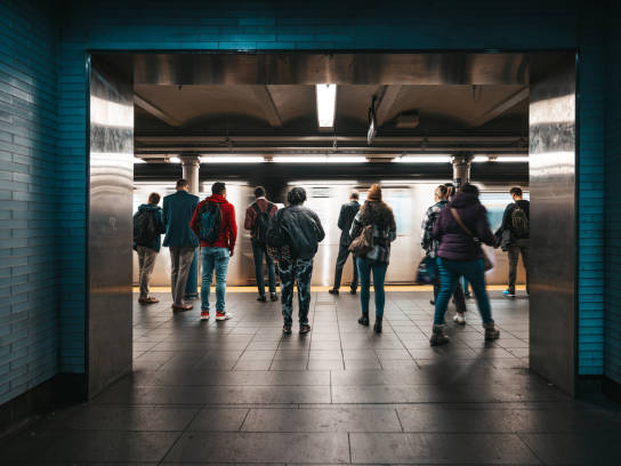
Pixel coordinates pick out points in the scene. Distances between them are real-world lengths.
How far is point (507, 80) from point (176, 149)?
5.69m

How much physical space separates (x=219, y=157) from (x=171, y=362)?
15.8 feet

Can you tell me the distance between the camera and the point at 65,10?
8.89ft

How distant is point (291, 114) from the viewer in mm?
7229

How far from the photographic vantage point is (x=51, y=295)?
2.61 metres

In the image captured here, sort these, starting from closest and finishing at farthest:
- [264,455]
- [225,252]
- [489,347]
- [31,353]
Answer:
[264,455] → [31,353] → [489,347] → [225,252]

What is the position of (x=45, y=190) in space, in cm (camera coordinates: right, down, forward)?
(-181, -29, 255)

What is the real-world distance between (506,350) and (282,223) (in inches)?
101

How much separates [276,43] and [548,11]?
78.0 inches

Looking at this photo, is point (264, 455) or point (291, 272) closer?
point (264, 455)

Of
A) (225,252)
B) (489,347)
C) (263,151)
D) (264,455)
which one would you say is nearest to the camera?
(264,455)

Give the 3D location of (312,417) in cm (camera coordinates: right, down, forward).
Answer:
(1, 114, 230)

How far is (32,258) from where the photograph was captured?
2441 millimetres

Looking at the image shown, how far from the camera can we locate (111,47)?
2.72 m

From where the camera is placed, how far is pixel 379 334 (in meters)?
4.12

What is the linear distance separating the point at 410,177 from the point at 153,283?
5.67 m

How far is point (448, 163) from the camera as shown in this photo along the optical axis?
754 centimetres

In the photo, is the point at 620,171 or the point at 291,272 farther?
the point at 291,272

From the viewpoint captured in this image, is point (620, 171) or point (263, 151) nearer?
point (620, 171)

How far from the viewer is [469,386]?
2745mm

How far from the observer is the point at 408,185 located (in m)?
7.54

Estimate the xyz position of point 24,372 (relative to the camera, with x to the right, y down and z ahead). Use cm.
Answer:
(-179, 88, 235)

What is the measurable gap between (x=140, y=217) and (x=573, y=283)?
559 cm
